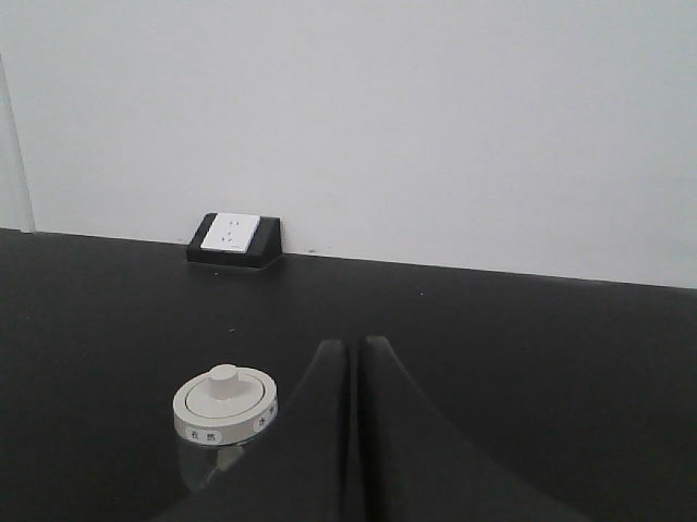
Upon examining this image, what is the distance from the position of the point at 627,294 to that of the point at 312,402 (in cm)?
83.3

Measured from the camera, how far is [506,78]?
2.638 ft

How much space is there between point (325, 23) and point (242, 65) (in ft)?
0.534

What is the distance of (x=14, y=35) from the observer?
3.351 feet

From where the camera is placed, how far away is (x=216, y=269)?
92.4 centimetres

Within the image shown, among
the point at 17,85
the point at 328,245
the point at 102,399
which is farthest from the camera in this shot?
the point at 17,85

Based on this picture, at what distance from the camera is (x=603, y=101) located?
0.781m

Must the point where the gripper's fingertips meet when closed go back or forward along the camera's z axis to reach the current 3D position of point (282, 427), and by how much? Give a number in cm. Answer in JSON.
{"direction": "back", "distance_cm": 3.9}

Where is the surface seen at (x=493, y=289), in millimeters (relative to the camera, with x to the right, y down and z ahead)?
(220, 74, 830)

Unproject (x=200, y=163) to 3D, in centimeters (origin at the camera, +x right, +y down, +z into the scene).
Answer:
(-27.8, -14.6, 99.8)

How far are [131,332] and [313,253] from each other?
0.368m

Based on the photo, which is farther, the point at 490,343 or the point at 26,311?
the point at 26,311

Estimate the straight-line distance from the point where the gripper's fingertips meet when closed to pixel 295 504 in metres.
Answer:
0.060

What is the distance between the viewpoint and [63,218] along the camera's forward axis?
3.702 ft

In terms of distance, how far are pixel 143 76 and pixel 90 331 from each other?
0.489m

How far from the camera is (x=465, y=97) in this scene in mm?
829

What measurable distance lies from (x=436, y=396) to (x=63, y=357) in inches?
17.62

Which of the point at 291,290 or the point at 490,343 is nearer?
the point at 490,343

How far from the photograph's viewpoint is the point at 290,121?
922 mm

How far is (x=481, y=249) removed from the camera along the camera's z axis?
90.2 cm

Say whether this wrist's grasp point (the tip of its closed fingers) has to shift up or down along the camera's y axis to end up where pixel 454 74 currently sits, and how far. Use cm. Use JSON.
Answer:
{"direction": "up", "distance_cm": 28.6}

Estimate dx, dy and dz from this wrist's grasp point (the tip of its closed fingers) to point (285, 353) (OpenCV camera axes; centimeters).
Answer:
(-7.9, 10.7, 53.5)

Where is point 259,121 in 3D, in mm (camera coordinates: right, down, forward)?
(-158, -211, 937)

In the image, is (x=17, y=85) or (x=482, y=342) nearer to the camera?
(x=482, y=342)

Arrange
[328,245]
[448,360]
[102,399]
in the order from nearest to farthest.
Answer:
[102,399] → [448,360] → [328,245]

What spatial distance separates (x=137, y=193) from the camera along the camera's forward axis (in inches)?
41.67

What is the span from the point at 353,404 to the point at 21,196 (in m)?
0.971
